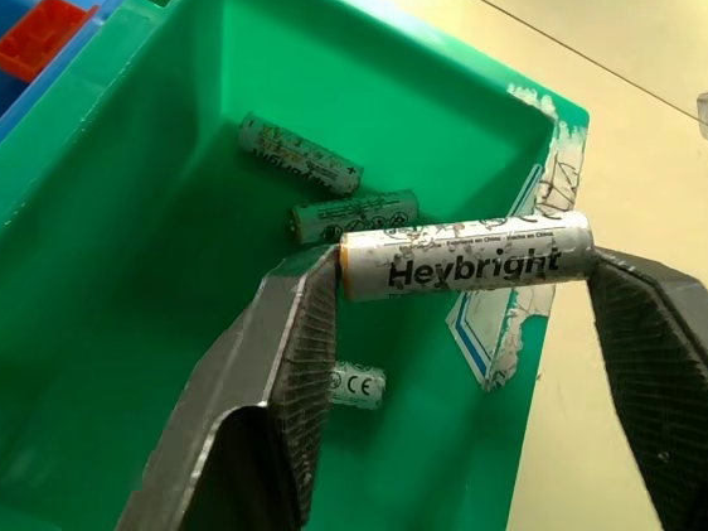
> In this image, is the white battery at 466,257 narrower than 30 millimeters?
yes
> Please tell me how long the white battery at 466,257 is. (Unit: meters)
around 0.049 meters
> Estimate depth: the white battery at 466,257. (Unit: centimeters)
around 9.8 centimeters
